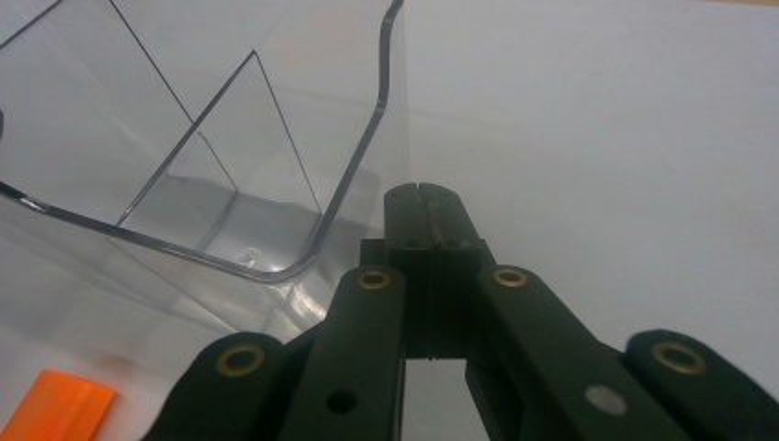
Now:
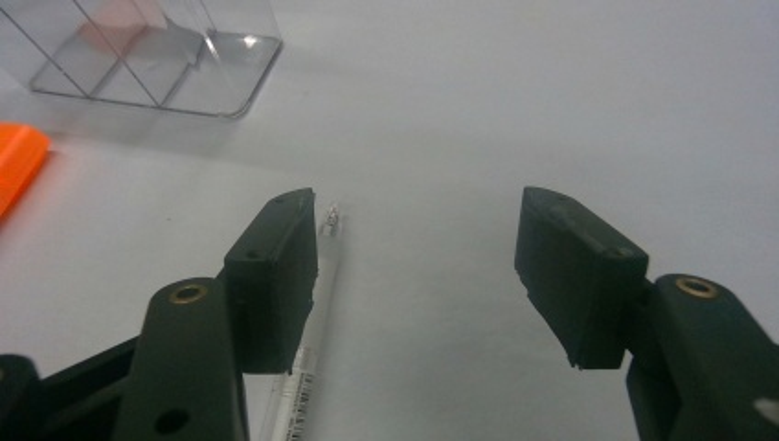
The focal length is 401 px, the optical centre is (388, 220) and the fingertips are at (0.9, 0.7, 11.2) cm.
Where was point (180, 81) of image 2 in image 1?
[267, 323]
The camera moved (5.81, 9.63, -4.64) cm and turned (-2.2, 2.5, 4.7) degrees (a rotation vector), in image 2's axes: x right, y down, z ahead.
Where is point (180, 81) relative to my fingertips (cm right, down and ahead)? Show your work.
Match in image 1: (267, 323)
Lens distortion: small
Without the rotation = (267, 323) rotated by (2.2, -2.5, -4.7) degrees = (257, 318)
Shift in y = 318 − 81 = 237 px
Pixels from centre = 318 − 220 = 98 px
Depth = (focal length × move down − pixels from centre × move ahead) / shift = (401 × 9.63 − 98 × (-4.64)) / 237 = (3861.63 − (-454.72)) / 237 = 4316.35 / 237 = 18.2 cm
Right of the camera = (x − centre x) × depth / focal length = (180 − 388) × 18.2 / 401 = -9.4 cm
Down from the camera = (y − centre y) × depth / focal length = (81 − 220) × 18.2 / 401 = -6.3 cm
From the fingertips = (right, down, depth) − fingertips = (-9.4, -6.3, 18.2) − (0.9, 0.7, 11.2) = (-10.3, -7.0, 7.0) cm
Is that point where the fingertips would close? no
